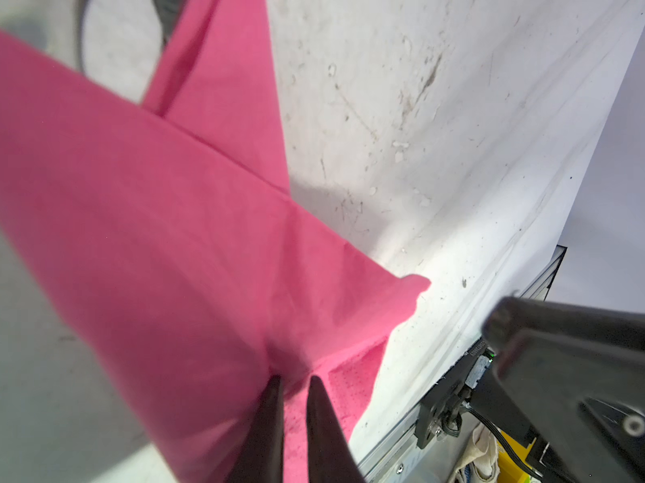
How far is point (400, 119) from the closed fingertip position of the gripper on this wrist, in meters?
0.103

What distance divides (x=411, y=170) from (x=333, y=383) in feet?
0.302

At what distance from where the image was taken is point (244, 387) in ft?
0.269

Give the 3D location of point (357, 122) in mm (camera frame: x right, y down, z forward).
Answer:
(11, -38, 93)

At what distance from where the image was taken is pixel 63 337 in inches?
2.22

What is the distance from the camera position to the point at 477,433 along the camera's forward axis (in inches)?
19.98

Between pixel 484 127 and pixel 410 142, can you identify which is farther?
pixel 484 127

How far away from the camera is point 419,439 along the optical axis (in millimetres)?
277

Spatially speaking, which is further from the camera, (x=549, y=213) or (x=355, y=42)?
(x=549, y=213)

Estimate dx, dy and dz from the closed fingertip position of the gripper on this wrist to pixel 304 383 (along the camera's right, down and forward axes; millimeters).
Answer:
(3, -1, 6)

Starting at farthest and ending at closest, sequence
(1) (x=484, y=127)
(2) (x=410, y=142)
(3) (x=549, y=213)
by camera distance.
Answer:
(3) (x=549, y=213), (1) (x=484, y=127), (2) (x=410, y=142)

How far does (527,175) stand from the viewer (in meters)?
0.235

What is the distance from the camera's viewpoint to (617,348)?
0.225 feet

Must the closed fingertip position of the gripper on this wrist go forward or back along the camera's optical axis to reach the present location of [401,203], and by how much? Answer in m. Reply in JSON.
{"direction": "forward", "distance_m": 0.034}

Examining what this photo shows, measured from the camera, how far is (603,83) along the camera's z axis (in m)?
0.294

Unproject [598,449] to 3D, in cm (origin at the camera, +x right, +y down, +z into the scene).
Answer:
(6.4, 4.6, 7.1)

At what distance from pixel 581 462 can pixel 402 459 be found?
25.1 centimetres

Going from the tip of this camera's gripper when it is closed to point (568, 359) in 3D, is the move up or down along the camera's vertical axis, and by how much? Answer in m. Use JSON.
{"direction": "up", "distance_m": 0.024}

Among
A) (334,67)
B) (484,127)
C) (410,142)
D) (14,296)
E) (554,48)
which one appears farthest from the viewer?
(554,48)

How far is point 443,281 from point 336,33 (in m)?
0.163

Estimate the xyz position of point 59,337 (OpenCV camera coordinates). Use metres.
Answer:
(-0.059, 0.020, 0.056)

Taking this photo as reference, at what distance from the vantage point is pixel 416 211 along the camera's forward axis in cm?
13.9

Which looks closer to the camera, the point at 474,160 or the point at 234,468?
the point at 234,468

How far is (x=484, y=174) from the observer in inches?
7.05

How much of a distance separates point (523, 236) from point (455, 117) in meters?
0.216

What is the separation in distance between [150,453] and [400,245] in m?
0.126

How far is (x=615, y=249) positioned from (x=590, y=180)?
107 mm
